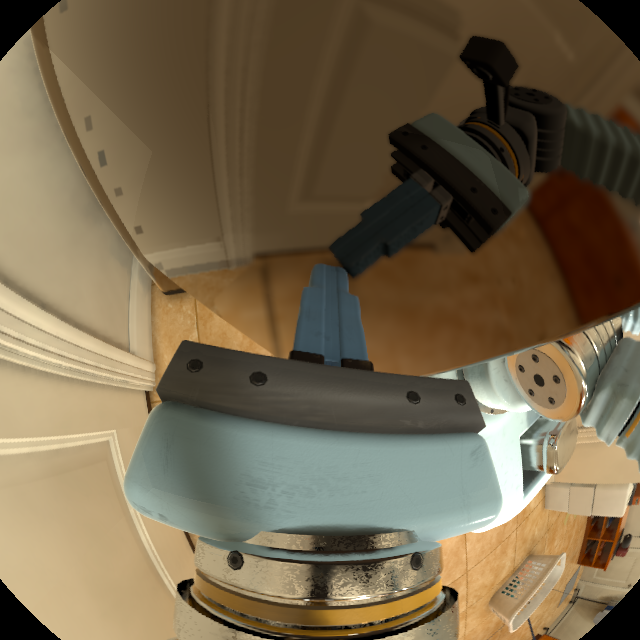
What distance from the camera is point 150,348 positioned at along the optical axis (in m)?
0.677

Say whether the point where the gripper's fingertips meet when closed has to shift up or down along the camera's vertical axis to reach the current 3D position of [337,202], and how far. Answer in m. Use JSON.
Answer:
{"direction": "up", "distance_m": 0.033}

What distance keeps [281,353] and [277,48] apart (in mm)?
422

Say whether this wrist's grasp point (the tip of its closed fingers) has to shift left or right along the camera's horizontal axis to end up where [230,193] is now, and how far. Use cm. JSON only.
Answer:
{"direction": "left", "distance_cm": 6.1}

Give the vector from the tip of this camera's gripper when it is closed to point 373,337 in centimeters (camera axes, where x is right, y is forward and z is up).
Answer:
(3.9, 4.5, -3.6)

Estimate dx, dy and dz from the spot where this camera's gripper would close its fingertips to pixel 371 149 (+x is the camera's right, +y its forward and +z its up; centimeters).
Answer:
(1.5, -7.7, 4.1)

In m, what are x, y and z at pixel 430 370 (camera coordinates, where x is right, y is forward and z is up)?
(0.091, 0.189, -0.042)

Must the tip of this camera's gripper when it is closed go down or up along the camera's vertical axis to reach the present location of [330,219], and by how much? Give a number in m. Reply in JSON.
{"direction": "up", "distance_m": 0.029}

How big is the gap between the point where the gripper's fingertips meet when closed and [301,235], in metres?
0.034

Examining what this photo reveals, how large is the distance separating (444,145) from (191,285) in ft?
1.465

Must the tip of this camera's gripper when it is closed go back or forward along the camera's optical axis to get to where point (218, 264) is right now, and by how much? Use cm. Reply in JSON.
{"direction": "forward", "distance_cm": 9.8}

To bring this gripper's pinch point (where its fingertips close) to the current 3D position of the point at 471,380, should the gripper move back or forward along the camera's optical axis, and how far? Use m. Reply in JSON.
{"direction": "forward", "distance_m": 0.135}

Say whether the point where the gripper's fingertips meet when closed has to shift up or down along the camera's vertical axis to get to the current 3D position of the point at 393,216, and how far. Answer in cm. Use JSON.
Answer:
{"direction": "up", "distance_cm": 2.2}

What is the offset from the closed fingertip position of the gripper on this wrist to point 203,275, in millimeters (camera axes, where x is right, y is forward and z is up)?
(-166, 164, 40)

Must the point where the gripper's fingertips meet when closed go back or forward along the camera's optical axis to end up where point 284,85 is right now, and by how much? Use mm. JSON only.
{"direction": "back", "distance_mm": 88}

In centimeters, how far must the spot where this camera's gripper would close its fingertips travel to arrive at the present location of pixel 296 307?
8.4

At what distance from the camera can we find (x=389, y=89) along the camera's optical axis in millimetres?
52

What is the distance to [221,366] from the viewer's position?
61 millimetres

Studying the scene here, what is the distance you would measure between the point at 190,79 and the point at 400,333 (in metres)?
0.204

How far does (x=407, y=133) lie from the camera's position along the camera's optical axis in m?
0.062
